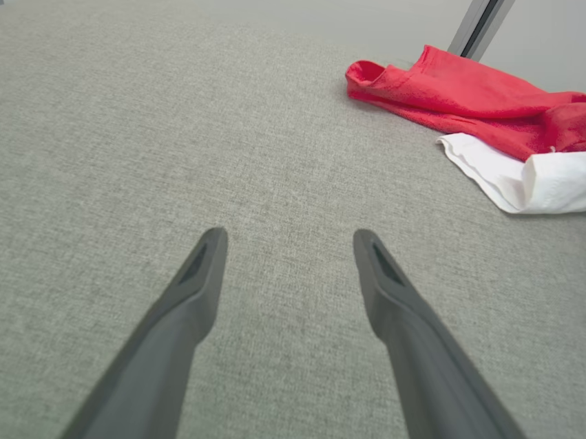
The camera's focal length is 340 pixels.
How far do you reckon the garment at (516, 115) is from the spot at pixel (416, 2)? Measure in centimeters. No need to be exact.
About 49 cm.
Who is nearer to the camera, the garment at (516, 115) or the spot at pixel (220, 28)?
The garment at (516, 115).
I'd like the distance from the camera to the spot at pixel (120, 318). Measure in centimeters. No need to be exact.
About 13 cm.
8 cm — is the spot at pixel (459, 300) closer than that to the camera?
No.
